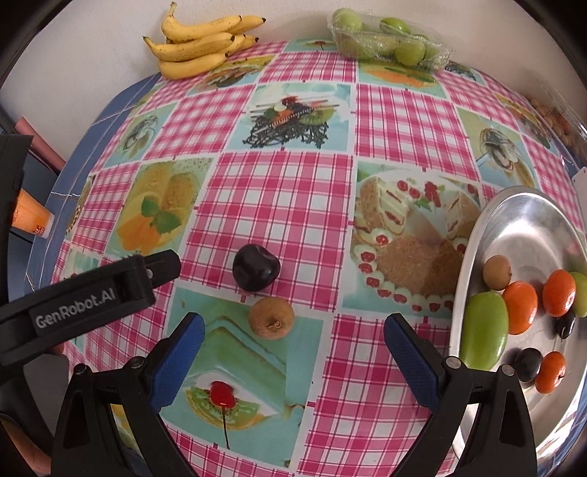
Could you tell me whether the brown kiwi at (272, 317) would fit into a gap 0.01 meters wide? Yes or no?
no

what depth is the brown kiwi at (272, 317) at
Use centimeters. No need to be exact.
12 centimeters.

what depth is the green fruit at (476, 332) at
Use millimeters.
The green fruit at (476, 332) sits about 90 millimeters away.

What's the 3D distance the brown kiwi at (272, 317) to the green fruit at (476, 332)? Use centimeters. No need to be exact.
That's roughly 12 centimeters.

